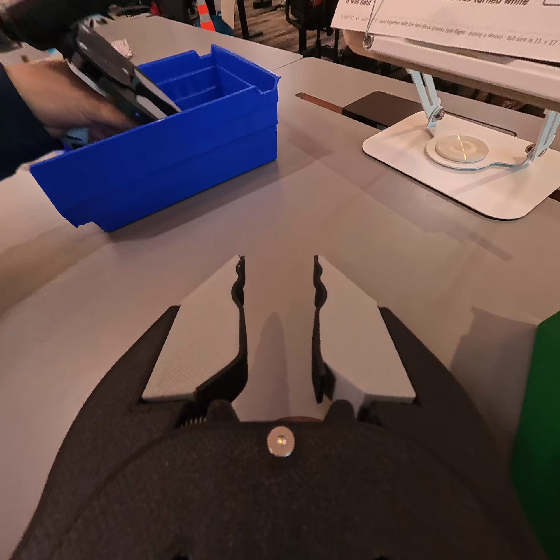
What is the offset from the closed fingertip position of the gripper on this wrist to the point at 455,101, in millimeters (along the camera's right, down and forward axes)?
(308, -299, 259)

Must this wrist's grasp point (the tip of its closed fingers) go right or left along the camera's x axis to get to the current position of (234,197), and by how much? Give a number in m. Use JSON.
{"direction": "left", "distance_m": 0.063}

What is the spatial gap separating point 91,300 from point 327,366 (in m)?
0.287

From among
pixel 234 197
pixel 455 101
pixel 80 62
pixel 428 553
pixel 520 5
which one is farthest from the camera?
pixel 455 101

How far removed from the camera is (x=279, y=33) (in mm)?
3434

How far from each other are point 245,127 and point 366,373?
32.8 centimetres

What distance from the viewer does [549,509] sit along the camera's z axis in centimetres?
11.3

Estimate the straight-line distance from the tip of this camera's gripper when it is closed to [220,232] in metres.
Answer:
0.165

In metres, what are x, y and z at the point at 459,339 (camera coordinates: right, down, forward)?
(0.150, 0.050, 0.197)

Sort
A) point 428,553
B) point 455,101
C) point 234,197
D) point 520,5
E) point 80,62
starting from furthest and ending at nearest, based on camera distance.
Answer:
point 455,101, point 234,197, point 80,62, point 520,5, point 428,553

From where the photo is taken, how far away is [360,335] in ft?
0.264

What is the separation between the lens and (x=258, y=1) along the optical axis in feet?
13.988

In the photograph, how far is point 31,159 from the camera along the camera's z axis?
0.870 feet

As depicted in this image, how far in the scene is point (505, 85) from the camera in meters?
0.178

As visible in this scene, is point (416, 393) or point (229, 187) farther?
point (229, 187)

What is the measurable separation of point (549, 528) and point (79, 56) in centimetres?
46.2

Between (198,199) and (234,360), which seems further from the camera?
(198,199)

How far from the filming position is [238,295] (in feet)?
0.340

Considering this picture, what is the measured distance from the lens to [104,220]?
0.293 m

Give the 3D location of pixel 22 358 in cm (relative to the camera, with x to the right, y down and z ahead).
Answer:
(-24.8, 7.6, 22.6)

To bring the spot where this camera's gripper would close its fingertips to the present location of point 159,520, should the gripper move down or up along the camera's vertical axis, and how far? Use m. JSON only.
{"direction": "down", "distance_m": 0.055}

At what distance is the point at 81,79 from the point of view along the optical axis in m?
0.247

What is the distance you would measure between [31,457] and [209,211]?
0.282m

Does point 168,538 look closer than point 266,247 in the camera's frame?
Yes

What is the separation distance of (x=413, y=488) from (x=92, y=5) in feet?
1.210

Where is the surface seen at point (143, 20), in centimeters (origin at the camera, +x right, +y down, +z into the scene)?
(-63.0, -119.3, 108.0)

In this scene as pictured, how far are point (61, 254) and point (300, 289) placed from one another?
30.8 centimetres
